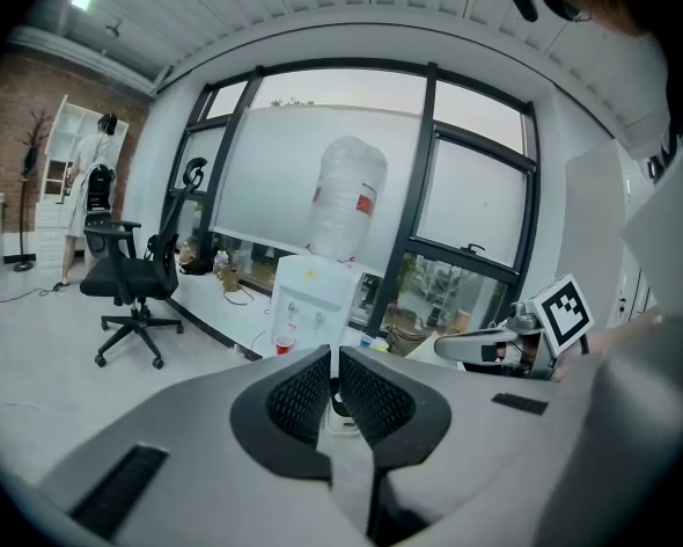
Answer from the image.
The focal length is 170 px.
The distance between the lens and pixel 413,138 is 98.6 centimetres.
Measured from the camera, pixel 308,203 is 121.1 centimetres away.
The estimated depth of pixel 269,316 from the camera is 66.9 centimetres.
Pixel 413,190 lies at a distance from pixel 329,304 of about 88.5 centimetres.
